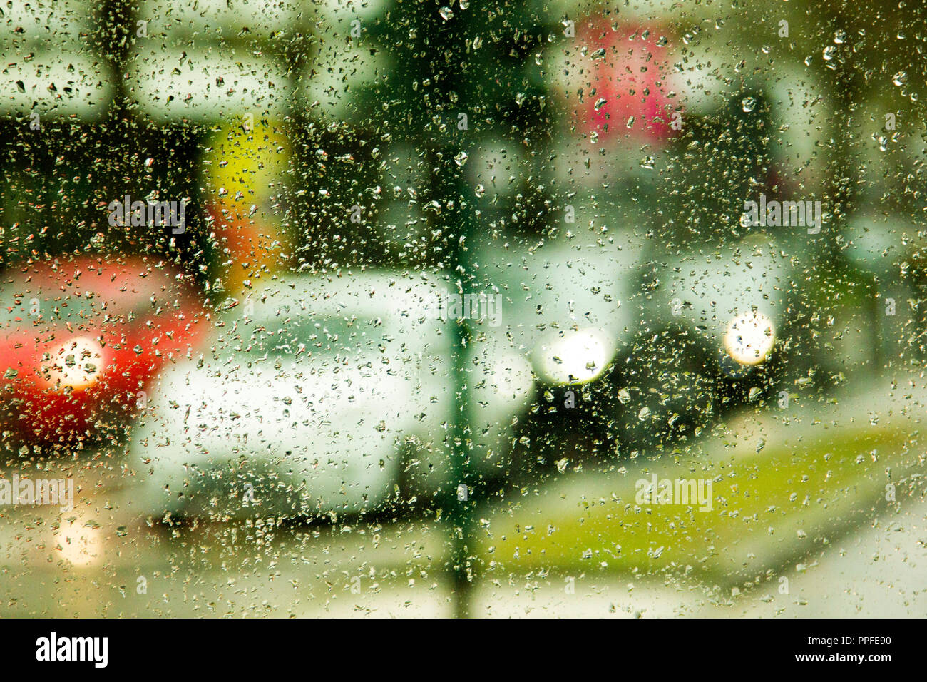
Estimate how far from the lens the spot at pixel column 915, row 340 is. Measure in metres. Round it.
4.73 m
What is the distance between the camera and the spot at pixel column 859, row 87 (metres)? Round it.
4.70 m
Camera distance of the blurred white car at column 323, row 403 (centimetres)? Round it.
468 cm
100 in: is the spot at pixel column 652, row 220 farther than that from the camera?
yep
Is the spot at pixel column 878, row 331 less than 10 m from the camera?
yep
